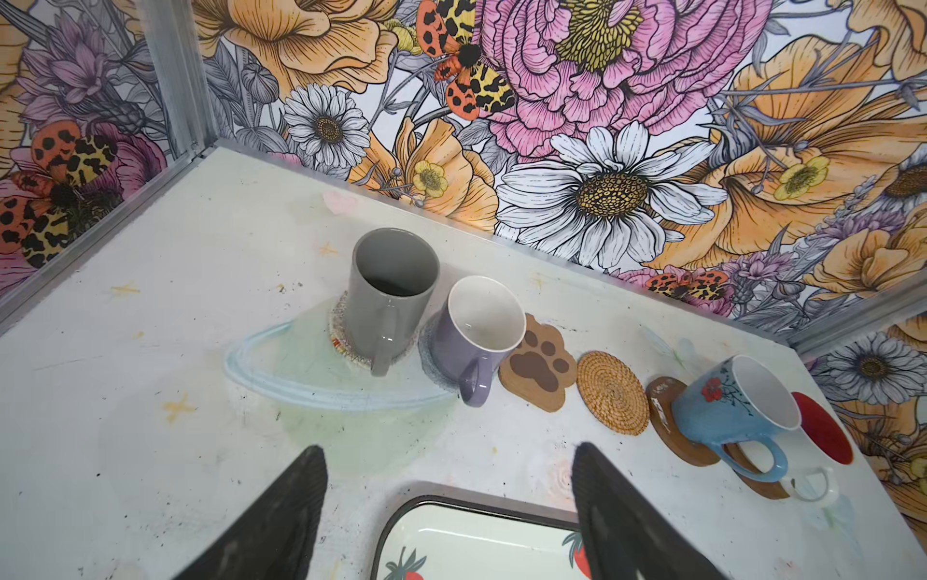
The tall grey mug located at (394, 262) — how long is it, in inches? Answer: Roughly 5.1 in
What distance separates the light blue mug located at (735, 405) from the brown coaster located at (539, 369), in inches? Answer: Roughly 8.3 in
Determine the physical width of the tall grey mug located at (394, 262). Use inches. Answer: Roughly 2.8 in
